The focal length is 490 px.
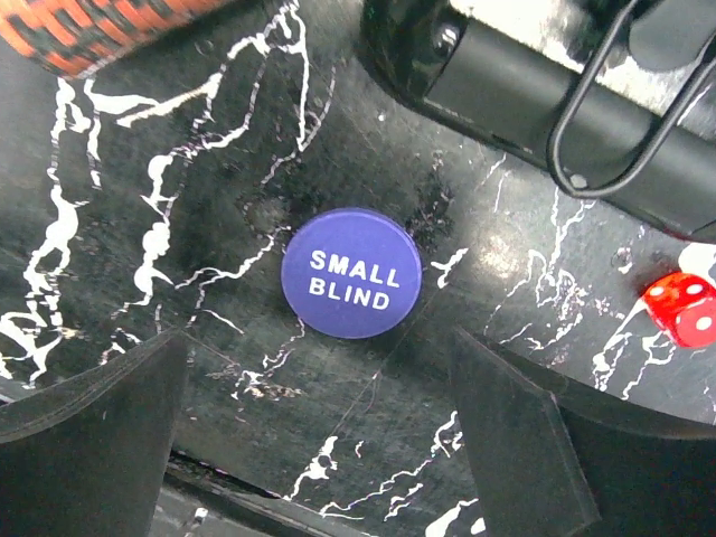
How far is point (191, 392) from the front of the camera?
0.192 meters

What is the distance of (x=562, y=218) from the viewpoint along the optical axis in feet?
0.525

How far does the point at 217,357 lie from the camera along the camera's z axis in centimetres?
18.5

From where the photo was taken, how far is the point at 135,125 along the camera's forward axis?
14.9 cm

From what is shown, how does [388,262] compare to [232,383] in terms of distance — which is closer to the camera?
[388,262]

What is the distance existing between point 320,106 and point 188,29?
0.145ft

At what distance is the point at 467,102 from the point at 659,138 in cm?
4.7

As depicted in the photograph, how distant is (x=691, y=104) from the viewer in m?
0.146

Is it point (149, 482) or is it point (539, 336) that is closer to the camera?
point (149, 482)

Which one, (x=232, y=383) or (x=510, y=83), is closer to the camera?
(x=510, y=83)

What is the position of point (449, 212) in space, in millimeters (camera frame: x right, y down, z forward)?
(29, -18, 160)

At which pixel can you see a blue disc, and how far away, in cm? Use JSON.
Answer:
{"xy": [350, 272], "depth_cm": 16.6}

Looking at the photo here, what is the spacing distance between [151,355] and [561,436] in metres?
0.091

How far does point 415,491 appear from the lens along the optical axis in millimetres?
211

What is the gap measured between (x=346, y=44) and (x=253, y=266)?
7.8 cm

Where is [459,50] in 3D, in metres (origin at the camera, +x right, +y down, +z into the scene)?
(0.024, -0.052, 0.119)

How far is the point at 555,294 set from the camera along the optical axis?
17.1 cm

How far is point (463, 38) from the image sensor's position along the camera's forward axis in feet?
0.385
